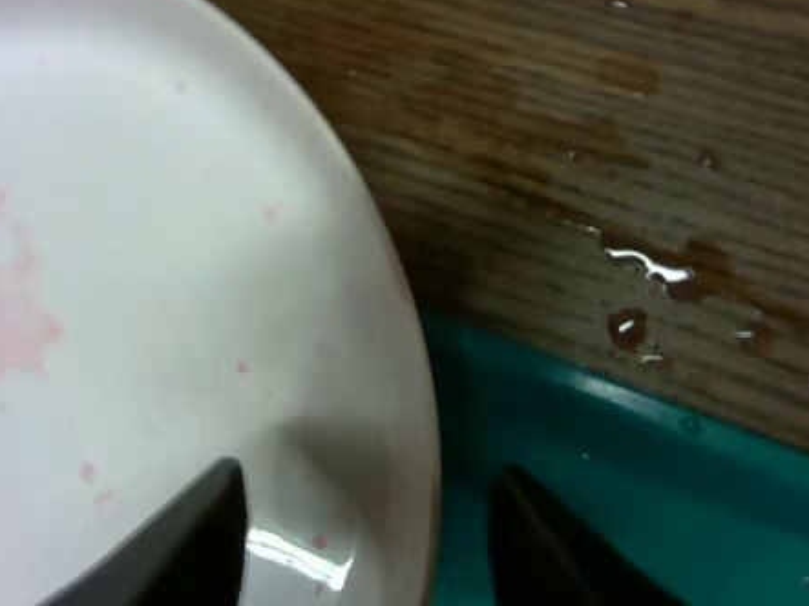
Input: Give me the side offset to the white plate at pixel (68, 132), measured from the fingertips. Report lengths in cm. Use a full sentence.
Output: Lining my fingers up with the white plate at pixel (68, 132) takes a sideways move of 6.6 cm left.
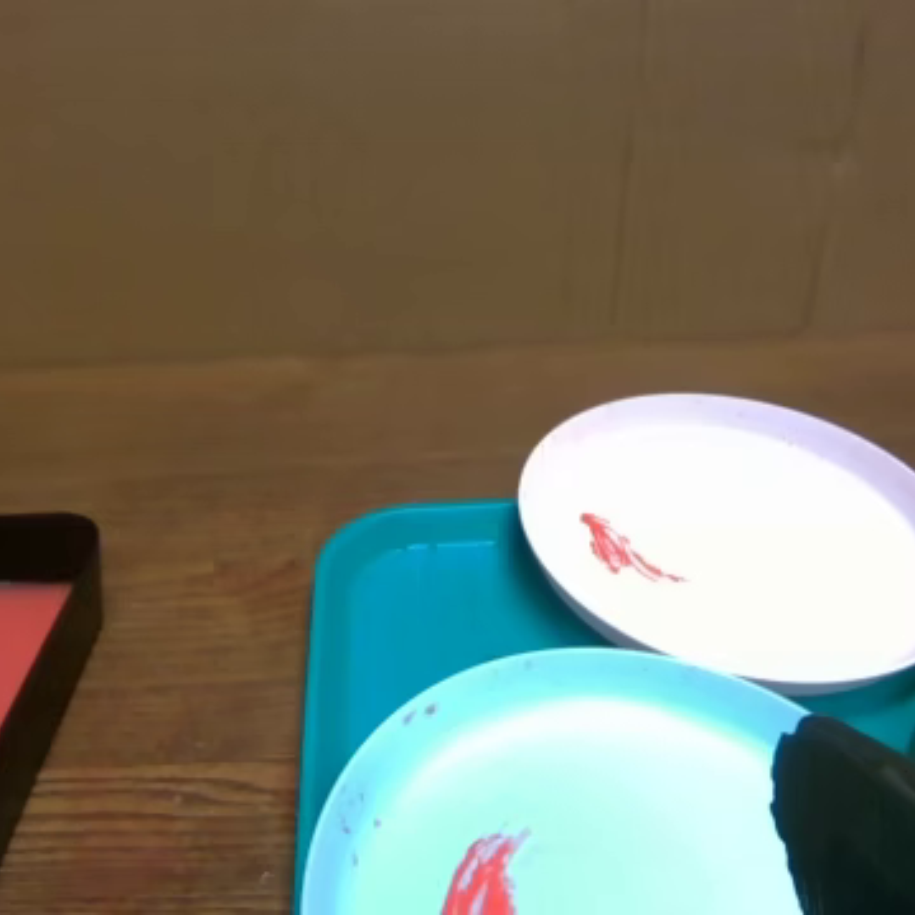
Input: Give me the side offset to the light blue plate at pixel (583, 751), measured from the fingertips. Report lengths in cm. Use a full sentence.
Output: Lining my fingers up with the light blue plate at pixel (583, 751) takes a sideways move of 7.2 cm right.
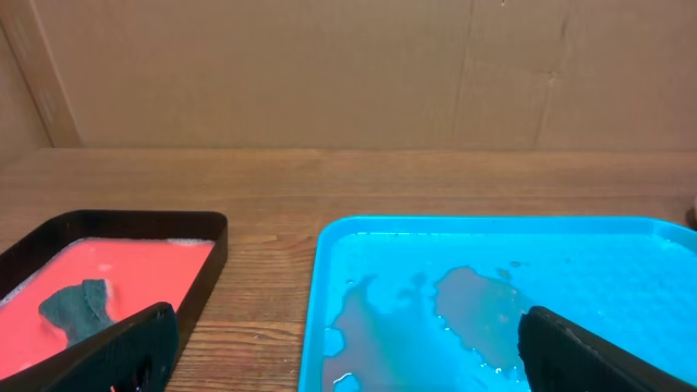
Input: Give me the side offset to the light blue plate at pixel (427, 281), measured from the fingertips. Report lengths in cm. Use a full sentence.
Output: Lining my fingers up with the light blue plate at pixel (427, 281) takes a sideways move of 7.4 cm right.
